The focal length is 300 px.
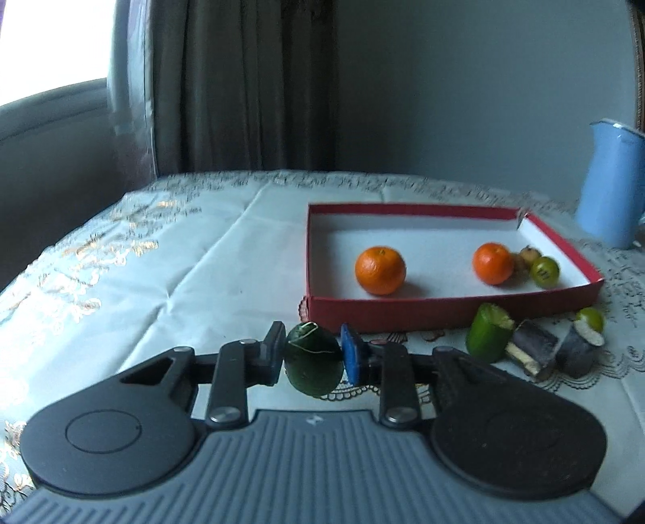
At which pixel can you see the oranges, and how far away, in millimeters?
(380, 270), 238 millimeters

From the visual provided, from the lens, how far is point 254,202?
1.465 feet

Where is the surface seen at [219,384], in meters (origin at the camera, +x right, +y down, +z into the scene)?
(-0.026, 0.035, 0.073)

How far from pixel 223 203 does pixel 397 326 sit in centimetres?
33.8

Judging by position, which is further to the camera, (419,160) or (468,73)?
(419,160)

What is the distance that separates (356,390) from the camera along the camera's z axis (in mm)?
175

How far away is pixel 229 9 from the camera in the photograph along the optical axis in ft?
1.983

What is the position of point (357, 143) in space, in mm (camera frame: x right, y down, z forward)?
(186, -484, 1224)

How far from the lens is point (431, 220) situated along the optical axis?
1.204 ft

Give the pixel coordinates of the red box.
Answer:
[443,312]

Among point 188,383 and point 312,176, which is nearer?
point 188,383

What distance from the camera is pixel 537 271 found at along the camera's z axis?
248 mm

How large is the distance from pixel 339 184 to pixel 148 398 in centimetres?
49.8

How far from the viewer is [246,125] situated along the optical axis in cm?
80.6

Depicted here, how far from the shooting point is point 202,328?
0.719 ft

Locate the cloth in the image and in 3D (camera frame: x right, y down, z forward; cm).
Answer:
(161, 282), at (-15.1, 2.6, 26.9)

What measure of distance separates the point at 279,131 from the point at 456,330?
0.871m

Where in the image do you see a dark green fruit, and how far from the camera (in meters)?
[313, 360], 0.122 meters

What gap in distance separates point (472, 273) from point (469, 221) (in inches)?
4.63

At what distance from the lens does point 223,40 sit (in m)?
0.632

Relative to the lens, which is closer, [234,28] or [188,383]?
[188,383]
